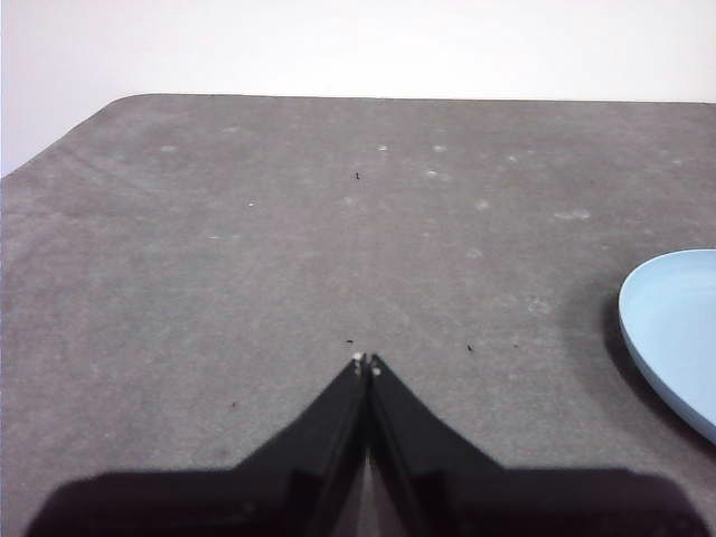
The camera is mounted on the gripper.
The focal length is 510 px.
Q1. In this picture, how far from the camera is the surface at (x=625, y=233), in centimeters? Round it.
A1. The surface at (x=625, y=233) sits about 43cm away.

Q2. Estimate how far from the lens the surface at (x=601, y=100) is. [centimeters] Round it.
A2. I'd estimate 75cm.

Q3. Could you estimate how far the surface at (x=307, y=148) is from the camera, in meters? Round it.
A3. Close to 0.57m.

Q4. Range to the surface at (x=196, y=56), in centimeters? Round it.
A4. The camera is 71cm from the surface at (x=196, y=56).

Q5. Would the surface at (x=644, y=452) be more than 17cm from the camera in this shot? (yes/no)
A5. yes

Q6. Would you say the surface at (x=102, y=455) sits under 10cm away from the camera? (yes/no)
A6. no

